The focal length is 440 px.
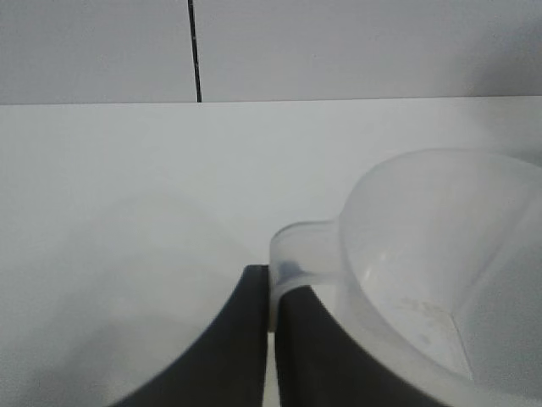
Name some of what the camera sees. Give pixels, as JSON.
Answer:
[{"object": "scoop", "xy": [432, 255]}]

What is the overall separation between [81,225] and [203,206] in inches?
3.07

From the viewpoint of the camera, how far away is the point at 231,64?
1.158 feet

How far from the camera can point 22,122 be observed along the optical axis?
33.8cm

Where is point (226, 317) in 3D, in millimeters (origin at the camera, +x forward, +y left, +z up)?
(90, 10, -26)

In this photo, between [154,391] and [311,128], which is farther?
[311,128]

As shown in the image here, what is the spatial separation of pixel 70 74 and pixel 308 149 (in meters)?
0.194

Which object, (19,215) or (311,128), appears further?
(311,128)

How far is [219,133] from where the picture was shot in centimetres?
35.2

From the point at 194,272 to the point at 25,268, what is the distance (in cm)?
9.8

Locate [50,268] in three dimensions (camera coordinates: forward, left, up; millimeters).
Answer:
(260, 134, -46)

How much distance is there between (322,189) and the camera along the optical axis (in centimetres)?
31.9

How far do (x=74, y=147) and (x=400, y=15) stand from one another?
0.265 m

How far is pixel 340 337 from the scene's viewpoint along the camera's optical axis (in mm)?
84

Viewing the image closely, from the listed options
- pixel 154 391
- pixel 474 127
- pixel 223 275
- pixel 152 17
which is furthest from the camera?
pixel 474 127

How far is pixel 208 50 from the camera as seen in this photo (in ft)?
1.116

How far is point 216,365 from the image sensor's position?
72mm

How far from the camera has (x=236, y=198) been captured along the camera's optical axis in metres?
0.306
